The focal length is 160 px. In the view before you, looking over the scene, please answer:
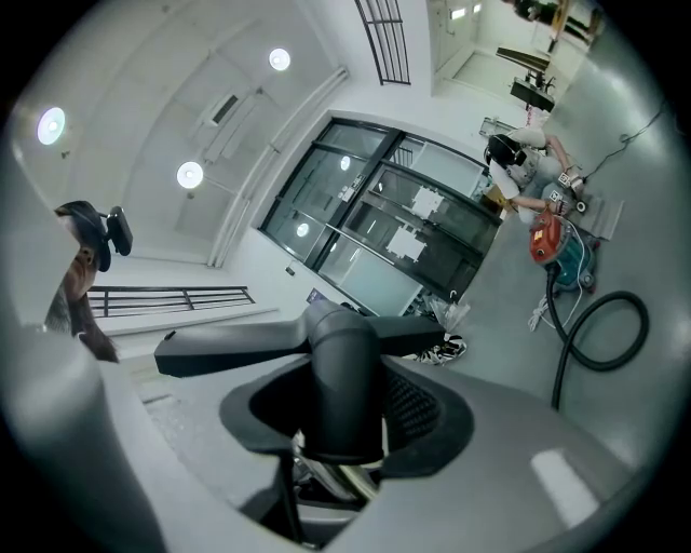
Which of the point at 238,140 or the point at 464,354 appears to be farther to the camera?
the point at 238,140

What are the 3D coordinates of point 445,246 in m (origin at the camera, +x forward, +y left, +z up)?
(2.453, -1.636, 0.501)

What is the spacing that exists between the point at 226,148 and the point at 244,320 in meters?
3.490

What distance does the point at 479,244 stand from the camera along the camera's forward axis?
2.257 m

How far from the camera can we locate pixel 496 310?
127.5 centimetres

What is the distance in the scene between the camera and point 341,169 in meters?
3.141

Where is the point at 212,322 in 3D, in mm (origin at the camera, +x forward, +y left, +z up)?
(1812, 1848, -624)

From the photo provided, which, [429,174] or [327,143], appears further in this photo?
[327,143]

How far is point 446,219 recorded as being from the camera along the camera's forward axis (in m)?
2.446

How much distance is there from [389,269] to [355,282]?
644 mm

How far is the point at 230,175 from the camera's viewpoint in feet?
9.242

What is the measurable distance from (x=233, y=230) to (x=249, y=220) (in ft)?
1.455

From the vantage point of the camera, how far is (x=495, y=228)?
216.5cm

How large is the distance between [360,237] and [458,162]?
2457 mm

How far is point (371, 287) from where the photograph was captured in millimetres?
2850

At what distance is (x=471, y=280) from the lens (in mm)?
2305

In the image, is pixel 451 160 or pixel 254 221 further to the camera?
pixel 254 221
